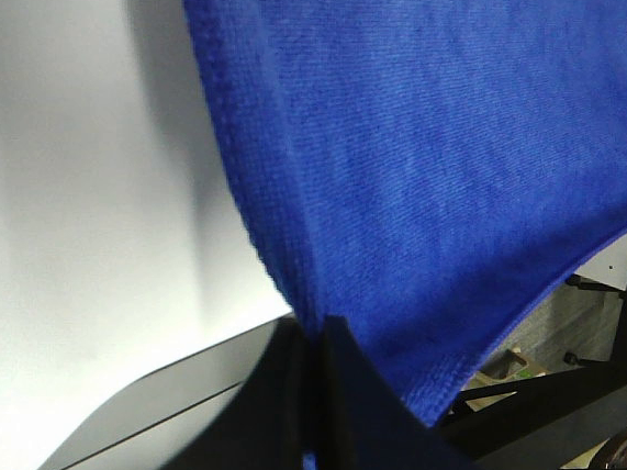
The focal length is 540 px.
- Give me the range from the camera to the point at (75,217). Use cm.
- approximately 14.4 cm
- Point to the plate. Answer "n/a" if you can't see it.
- n/a
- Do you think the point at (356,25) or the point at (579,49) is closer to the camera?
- the point at (356,25)
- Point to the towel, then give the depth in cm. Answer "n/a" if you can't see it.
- (430,172), 21.2 cm
